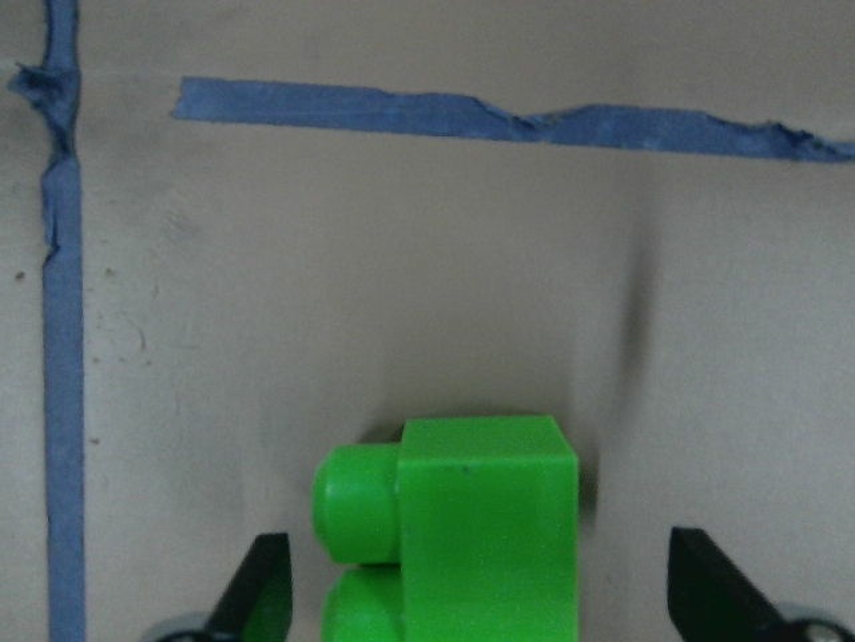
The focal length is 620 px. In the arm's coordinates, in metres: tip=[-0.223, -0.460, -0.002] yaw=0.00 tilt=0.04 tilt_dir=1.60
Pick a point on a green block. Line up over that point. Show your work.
Green block: pixel (468, 504)
Going straight down, the gripper lands at: (475, 544)
Gap right in the image: about -0.003 m
Gap up in the image: about 0.022 m
Image right, in the arm's axes = (cos(yaw), sin(yaw)) = (cos(0.00), sin(0.00)) = (1.000, 0.000)
Image up, in the arm's axes = (-sin(yaw), cos(yaw)) = (0.000, 1.000)
Move = gap right * image right + gap up * image up = -0.003 * (1.000, 0.000) + 0.022 * (0.000, 1.000) = (-0.003, 0.022) m
Goal = tip + move = (-0.223, -0.460) + (-0.003, 0.022) = (-0.226, -0.438) m
Distance to move = sqrt((-0.003)^2 + 0.022^2) = 0.022 m
Lined up before the move (within 0.02 m)? 0.022 >= 0.02, so no
